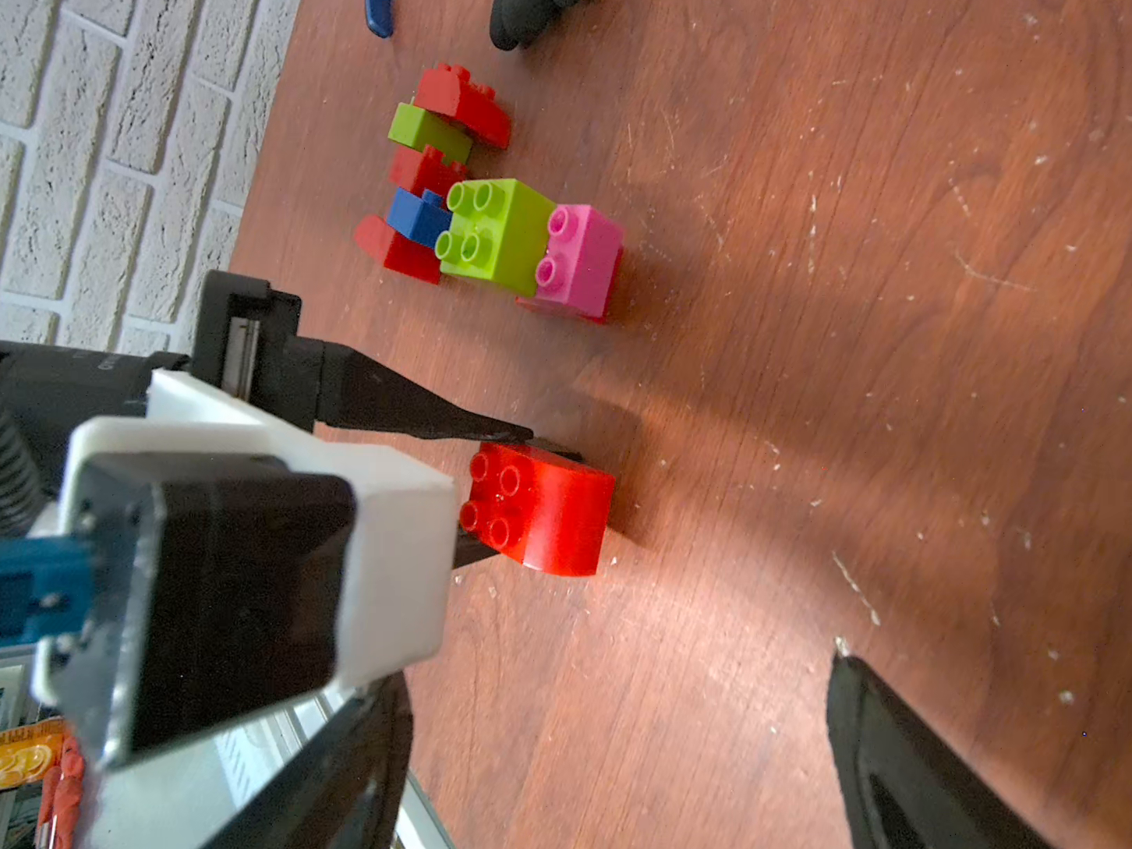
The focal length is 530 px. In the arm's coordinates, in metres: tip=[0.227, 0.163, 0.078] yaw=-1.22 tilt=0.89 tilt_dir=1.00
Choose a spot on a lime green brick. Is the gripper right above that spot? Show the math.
Lime green brick: pixel (500, 243)
Going straight down, the gripper lands at: (777, 623)
Gap right in the picture ≈ -0.064 m
Gap up in the picture ≈ 0.108 m
Picture right, in the arm's axes = (cos(yaw), sin(yaw)) = (cos(-1.22), sin(-1.22)) = (0.344, -0.939)
Picture up, in the arm's axes = (-sin(yaw), cos(yaw)) = (0.939, 0.344)
Move = gap right * picture right + gap up * picture up = -0.064 * (0.344, -0.939) + 0.108 * (0.939, 0.344) = (0.079, 0.097) m
Target = tip + move = (0.227, 0.163) + (0.079, 0.097) = (0.306, 0.260) m
Length of the move = sqrt(0.079^2 + 0.097^2) = 0.125 m
Lined up (within 0.02 m)? 0.125 >= 0.02, so no
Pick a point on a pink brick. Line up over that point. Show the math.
Pink brick: pixel (585, 257)
Going straight down, the gripper lands at: (777, 623)
Gap right in the picture ≈ -0.047 m
Gap up in the picture ≈ 0.107 m
Picture right, in the arm's axes = (cos(yaw), sin(yaw)) = (cos(-1.22), sin(-1.22)) = (0.344, -0.939)
Picture up, in the arm's axes = (-sin(yaw), cos(yaw)) = (0.939, 0.344)
Move = gap right * picture right + gap up * picture up = -0.047 * (0.344, -0.939) + 0.107 * (0.939, 0.344) = (0.084, 0.081) m
Target = tip + move = (0.227, 0.163) + (0.084, 0.081) = (0.311, 0.244) m
Length of the move = sqrt(0.084^2 + 0.081^2) = 0.117 m
Lined up already (within 0.02 m)? 0.117 >= 0.02, so no
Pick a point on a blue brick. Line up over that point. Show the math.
Blue brick: pixel (415, 218)
Going straight down, the gripper lands at: (777, 623)
Gap right in the picture ≈ -0.163 m
Gap up in the picture ≈ 0.160 m
Picture right, in the arm's axes = (cos(yaw), sin(yaw)) = (cos(-1.22), sin(-1.22)) = (0.344, -0.939)
Picture up, in the arm's axes = (-sin(yaw), cos(yaw)) = (0.939, 0.344)
Move = gap right * picture right + gap up * picture up = -0.163 * (0.344, -0.939) + 0.160 * (0.939, 0.344) = (0.094, 0.208) m
Target = tip + move = (0.227, 0.163) + (0.094, 0.208) = (0.321, 0.371) m
Length of the move = sqrt(0.094^2 + 0.208^2) = 0.228 m
Lined up already (within 0.02 m)? 0.228 >= 0.02, so no
